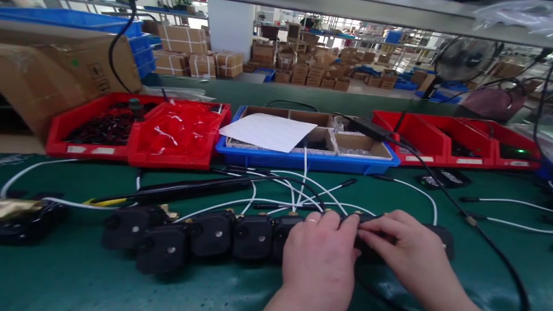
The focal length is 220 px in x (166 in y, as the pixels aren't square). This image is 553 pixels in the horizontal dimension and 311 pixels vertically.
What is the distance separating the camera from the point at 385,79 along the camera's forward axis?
339.7cm

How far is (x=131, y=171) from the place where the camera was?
509mm

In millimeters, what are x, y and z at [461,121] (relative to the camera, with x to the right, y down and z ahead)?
(649, -157, 672)

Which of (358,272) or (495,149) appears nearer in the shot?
(358,272)

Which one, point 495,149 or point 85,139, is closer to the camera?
point 85,139

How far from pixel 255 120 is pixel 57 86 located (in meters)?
0.414

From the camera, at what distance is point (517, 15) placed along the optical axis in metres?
0.248

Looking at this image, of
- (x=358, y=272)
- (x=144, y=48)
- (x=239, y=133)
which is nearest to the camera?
(x=358, y=272)

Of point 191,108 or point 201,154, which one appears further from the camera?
point 191,108

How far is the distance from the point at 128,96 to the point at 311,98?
692 mm

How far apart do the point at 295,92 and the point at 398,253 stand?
99.7 cm

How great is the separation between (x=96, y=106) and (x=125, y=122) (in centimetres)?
9.9

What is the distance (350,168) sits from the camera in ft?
1.703

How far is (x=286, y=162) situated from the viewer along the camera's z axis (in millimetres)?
544

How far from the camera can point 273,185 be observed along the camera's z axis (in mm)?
492

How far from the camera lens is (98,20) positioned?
894 millimetres

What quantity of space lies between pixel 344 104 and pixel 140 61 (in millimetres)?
905

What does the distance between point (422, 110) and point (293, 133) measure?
1.351 metres

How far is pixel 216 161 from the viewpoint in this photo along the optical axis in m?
0.540

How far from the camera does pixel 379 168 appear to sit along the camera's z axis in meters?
0.529

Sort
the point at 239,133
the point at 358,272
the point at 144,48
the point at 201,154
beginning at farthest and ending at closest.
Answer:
the point at 144,48 → the point at 239,133 → the point at 201,154 → the point at 358,272

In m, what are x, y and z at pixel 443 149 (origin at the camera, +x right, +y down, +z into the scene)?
(0.471, -0.020, 0.561)

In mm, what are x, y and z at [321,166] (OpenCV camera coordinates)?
(108, 31, 511)
